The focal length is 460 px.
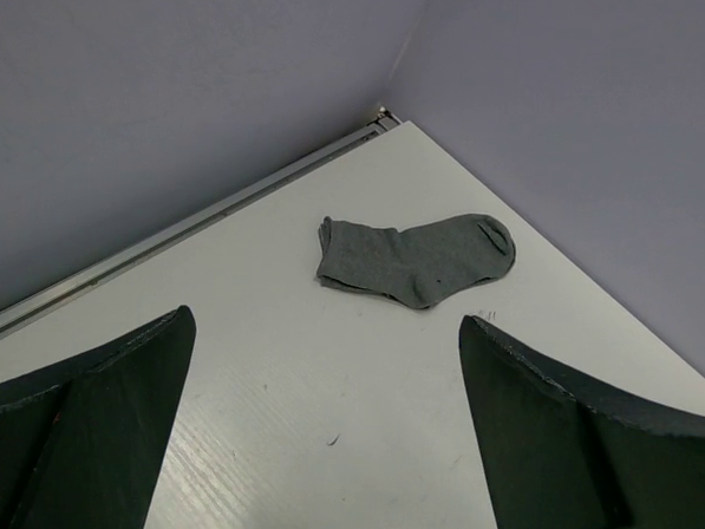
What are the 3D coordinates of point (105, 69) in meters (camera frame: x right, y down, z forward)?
(-0.156, -0.123, 0.287)

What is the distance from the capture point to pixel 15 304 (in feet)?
1.231

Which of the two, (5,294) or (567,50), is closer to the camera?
(5,294)

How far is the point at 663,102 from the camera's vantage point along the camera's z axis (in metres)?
0.438

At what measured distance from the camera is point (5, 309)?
1.214 ft

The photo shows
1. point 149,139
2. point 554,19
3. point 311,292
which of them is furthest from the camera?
point 554,19

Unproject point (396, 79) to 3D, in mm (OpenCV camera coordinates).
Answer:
(58, -246, 618)

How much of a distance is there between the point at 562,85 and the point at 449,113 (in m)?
0.143

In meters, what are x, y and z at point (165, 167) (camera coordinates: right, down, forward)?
(-0.164, -0.086, 0.402)

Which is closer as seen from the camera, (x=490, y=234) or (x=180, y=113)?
(x=180, y=113)

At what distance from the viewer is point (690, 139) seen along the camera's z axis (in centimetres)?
43.9

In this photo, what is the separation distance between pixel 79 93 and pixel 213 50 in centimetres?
10.4

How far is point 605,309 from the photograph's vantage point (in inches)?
21.64

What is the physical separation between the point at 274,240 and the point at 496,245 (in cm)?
25.3

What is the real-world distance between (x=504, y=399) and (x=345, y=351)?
30.8 centimetres

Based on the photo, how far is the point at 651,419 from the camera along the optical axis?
2.71 inches

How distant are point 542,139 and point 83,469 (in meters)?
0.550

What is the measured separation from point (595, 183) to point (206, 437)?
1.548 feet

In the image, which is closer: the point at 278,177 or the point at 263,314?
the point at 263,314

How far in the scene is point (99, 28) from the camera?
26.5 cm

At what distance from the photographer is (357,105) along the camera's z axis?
1.979 ft

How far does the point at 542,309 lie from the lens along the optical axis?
1.697ft

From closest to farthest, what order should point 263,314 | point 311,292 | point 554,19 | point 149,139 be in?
point 149,139 → point 263,314 → point 311,292 → point 554,19
